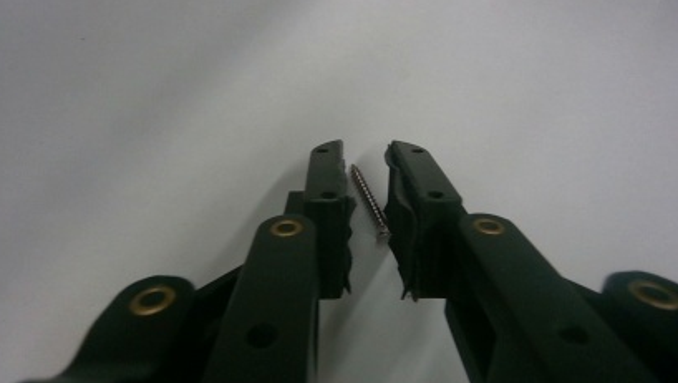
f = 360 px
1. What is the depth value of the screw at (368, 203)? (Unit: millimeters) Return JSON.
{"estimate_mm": 109}
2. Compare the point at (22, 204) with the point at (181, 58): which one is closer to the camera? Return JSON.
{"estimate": "point at (22, 204)"}
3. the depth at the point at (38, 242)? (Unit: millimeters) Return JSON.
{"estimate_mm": 102}
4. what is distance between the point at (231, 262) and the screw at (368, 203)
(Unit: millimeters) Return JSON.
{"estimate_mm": 44}
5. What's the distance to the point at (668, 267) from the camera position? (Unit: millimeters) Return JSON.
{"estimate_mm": 121}
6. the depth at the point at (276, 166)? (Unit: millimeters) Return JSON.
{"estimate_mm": 117}
